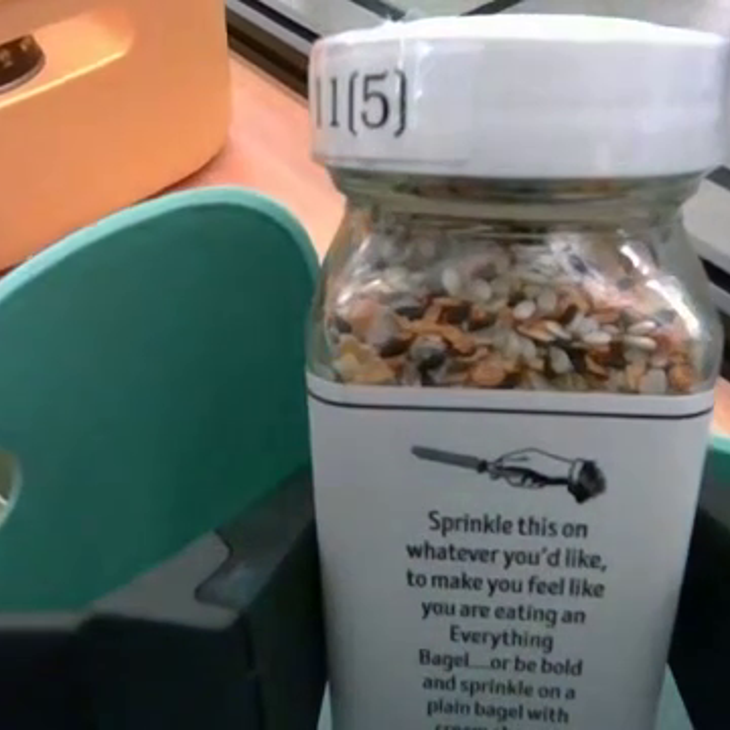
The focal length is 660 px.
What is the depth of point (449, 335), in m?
0.07
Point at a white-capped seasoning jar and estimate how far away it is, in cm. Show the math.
Pixel: (518, 335)
Edge pixels: (309, 372), (716, 374)
Apparent span = √((716 - 309)² + (374 - 372)²) = 407 px
Actual span ≈ 4.3 cm
Distance from the camera = focal length × actual span / apparent span = 660 × 4.3 / 407 = 7.0 cm
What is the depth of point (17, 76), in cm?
27.0
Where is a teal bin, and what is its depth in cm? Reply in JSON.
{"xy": [130, 404], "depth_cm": 10.6}
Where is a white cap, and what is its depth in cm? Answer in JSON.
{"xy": [558, 98], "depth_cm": 5.8}
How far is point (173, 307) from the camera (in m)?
0.10
